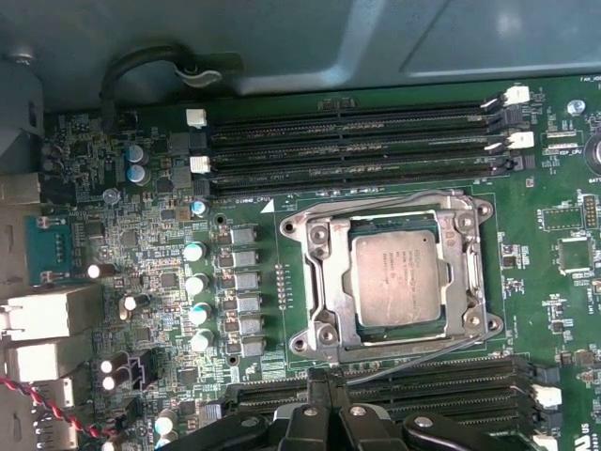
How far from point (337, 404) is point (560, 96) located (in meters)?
0.180

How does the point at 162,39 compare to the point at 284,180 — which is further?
the point at 284,180

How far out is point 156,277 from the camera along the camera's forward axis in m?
0.173

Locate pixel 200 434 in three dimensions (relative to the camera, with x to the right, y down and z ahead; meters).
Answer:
(-0.027, 0.055, 0.098)

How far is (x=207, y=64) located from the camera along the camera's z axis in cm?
15.1

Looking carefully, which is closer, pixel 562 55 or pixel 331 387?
pixel 331 387

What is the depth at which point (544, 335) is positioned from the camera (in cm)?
18.0

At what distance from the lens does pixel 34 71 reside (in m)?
0.133

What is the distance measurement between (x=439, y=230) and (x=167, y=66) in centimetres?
13.6

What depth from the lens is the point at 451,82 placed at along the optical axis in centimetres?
18.0

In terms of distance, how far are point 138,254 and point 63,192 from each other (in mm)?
42

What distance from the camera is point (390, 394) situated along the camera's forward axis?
173 mm

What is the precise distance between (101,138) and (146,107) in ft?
0.083

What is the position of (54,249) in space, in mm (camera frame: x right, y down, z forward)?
(-111, 9, 166)

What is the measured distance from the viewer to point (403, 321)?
169 millimetres

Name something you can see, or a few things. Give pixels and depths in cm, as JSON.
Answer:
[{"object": "cpu cover", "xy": [317, 281], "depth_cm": 17.1}]

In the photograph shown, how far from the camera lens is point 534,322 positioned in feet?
0.590
